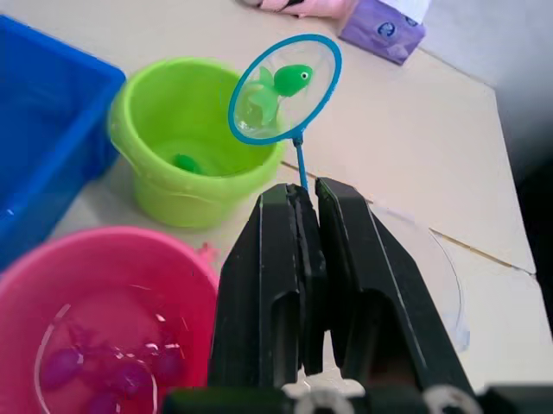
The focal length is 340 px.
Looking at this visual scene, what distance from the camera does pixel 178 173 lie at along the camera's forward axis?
0.651 feet

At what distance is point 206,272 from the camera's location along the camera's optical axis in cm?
18.9

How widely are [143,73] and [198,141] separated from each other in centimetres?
8.0

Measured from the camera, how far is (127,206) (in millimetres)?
256

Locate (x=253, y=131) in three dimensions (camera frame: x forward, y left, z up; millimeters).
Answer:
(200, 14, 42)

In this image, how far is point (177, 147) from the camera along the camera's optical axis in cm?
28.2

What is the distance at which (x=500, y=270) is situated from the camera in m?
0.375

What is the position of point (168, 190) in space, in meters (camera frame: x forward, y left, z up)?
(0.209, 0.067, 0.008)

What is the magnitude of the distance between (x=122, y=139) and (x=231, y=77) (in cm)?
8.9

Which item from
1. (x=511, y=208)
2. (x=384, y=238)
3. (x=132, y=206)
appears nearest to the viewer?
(x=384, y=238)

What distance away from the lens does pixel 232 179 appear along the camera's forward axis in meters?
0.209

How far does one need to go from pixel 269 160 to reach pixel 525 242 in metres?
0.386

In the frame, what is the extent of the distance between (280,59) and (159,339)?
186 millimetres

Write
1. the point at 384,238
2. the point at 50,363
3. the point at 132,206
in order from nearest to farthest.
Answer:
the point at 384,238 < the point at 50,363 < the point at 132,206

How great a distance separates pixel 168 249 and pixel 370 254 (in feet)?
0.505

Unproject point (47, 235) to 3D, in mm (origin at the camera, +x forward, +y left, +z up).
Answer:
(222, 153, -22)

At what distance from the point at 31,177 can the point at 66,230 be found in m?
0.070

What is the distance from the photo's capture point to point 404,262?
0.063 metres

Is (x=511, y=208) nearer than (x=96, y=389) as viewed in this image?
No

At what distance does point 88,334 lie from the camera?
0.197 metres

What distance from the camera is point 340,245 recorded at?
0.064 metres

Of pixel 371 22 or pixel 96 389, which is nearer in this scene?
pixel 96 389

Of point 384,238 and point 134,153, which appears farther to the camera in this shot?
point 134,153
